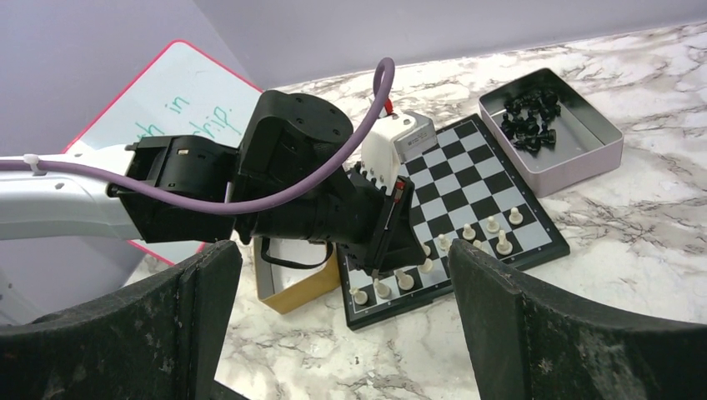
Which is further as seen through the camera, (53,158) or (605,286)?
(605,286)

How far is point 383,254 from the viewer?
34.8 centimetres

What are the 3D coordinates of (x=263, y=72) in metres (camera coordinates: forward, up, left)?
(1.041, 0.373, 0.267)

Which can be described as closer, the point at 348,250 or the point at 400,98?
the point at 348,250

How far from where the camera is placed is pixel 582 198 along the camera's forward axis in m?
0.449

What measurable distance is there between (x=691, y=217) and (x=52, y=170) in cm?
59.3

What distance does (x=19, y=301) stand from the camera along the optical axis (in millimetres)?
378

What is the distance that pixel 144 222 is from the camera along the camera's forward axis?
0.261 m

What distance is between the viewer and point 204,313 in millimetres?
114

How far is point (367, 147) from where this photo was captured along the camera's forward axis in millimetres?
335

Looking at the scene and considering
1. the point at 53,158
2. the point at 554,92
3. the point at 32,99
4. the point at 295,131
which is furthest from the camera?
the point at 32,99

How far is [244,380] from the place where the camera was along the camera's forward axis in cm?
49.7

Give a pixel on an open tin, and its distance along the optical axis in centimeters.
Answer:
(584,162), 43.7 centimeters

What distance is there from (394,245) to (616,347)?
1.038 ft

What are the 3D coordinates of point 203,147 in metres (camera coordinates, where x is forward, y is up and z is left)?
(0.288, 0.043, 0.122)

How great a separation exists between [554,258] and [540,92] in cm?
28.5

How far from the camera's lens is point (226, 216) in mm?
269

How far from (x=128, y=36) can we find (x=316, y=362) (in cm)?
80.0
